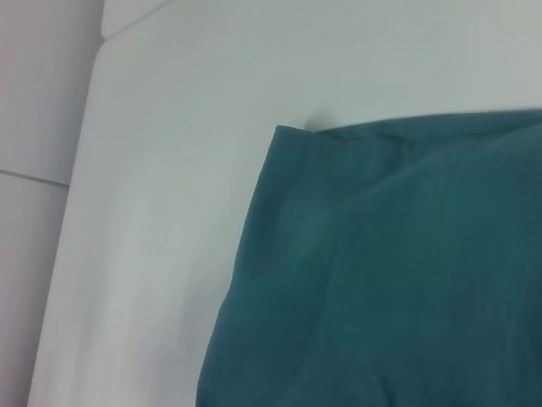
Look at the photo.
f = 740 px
<question>How far back from the lens is the spot at pixel (x=253, y=73)?</question>
<answer>55.5 cm</answer>
<question>I want to know how far the spot at pixel (x=27, y=378) is from the camera.</question>
<answer>86.9 cm</answer>
<question>From the camera, how far is the shirt at (x=452, y=299)?</question>
<answer>34.8 cm</answer>
<question>Report the depth value at the spot at pixel (x=328, y=80).</question>
<answer>47.1 cm</answer>
<question>What's the camera's distance to the spot at pixel (x=531, y=32)?</question>
<answer>34.1 cm</answer>
<question>How far is the spot at pixel (x=172, y=110) from me, looking through this camera?</question>
<answer>66.5 cm</answer>
<question>Which is closest to the camera between the spot at pixel (x=424, y=293) and the spot at pixel (x=86, y=246)?</question>
<answer>the spot at pixel (x=424, y=293)</answer>
